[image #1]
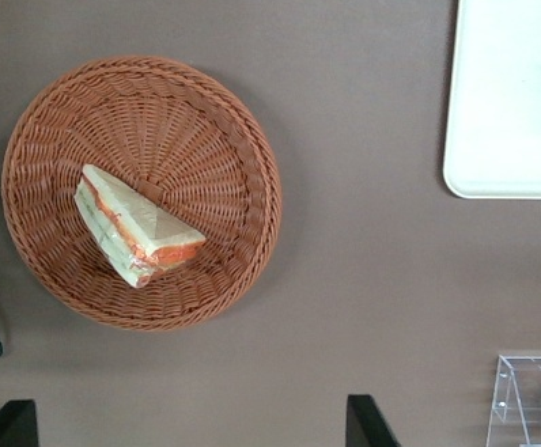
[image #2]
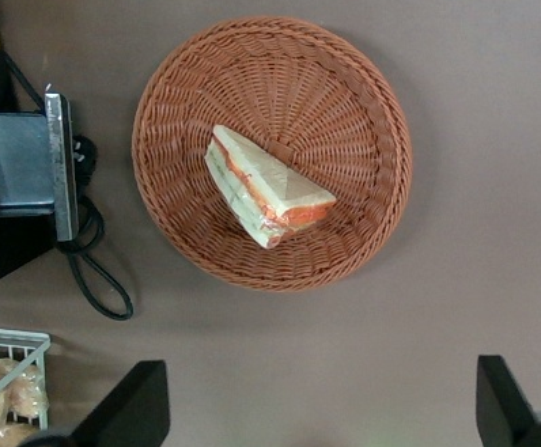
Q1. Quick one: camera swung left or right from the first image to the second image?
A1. Left

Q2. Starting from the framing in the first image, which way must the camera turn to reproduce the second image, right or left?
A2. Left

